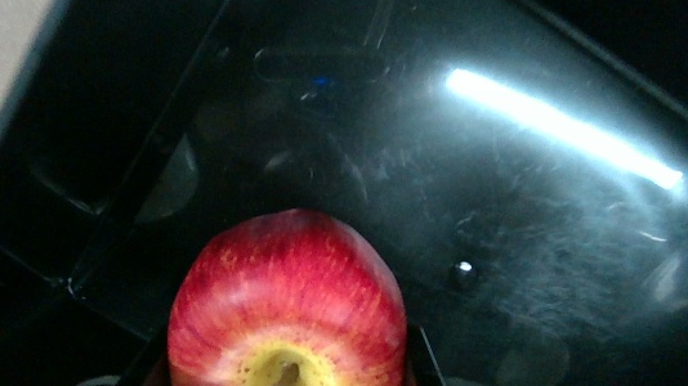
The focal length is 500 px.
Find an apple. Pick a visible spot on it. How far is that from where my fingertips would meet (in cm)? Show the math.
Where the fingertips would meet: at (289, 363), depth: about 16.4 cm
Apple: at (286, 324), depth: about 12.7 cm
Ahead = object depth - fingertip depth = 12.7 - 16.4 = -3.7 cm
Right of the fingertips: about 0.2 cm
Down from the fingertips: about -2.4 cm
Straight-line distance = sqrt(ahead^2 + right^2 + down^2) = sqrt((-3.7)^2 + 0.2^2 + (-2.4)^2) = 4.4 cm
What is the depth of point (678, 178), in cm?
21.5
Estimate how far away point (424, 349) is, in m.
0.141
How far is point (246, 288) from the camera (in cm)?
13.0
